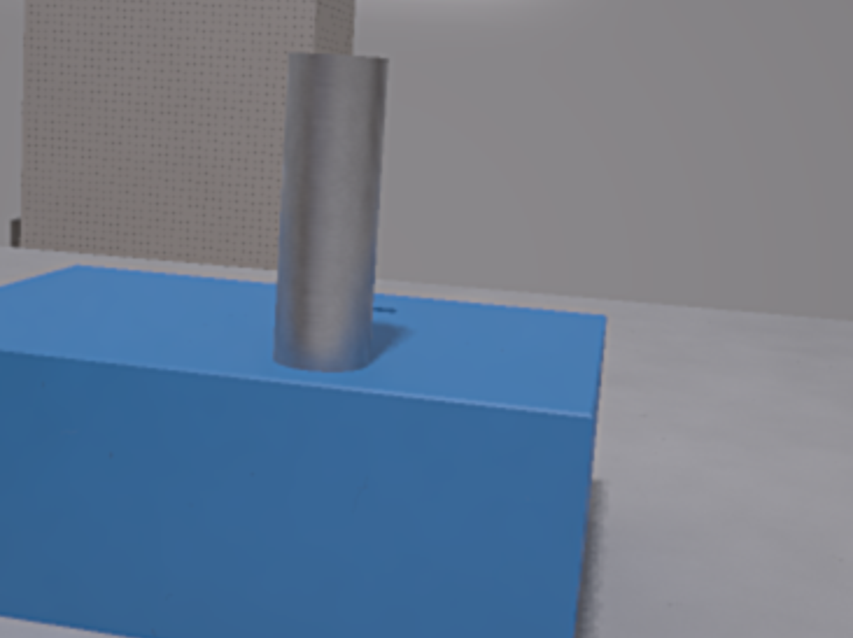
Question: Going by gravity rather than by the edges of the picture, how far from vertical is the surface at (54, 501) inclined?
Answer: 0°

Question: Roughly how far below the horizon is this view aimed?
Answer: 10°

